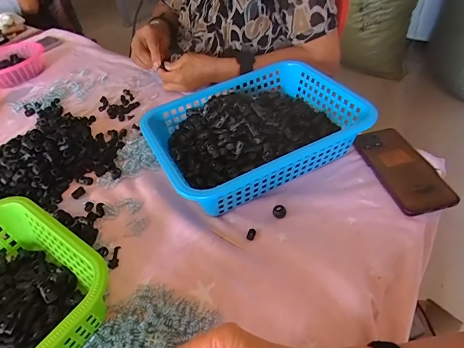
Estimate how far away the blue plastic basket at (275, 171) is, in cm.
51.0
